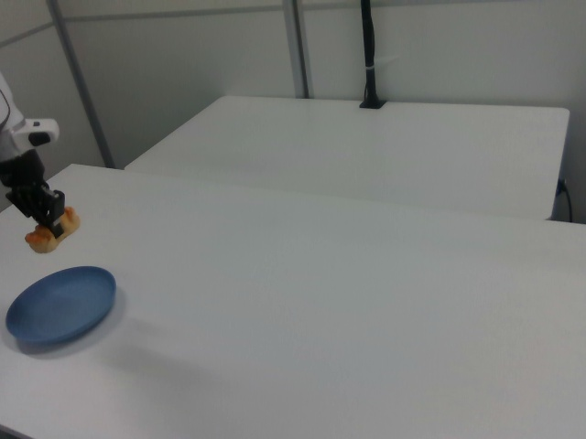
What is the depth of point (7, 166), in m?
0.942
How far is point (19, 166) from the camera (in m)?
0.949
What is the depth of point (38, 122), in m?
0.965
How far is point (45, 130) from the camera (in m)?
0.939
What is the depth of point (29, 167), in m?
0.961
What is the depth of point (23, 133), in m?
0.927
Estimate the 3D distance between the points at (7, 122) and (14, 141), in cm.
3.2
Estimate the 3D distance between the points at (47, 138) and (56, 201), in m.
0.113
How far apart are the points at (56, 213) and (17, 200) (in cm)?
9.3
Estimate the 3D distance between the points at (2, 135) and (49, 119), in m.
0.095
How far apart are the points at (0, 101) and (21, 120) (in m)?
0.081
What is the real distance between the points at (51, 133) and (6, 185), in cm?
12.4
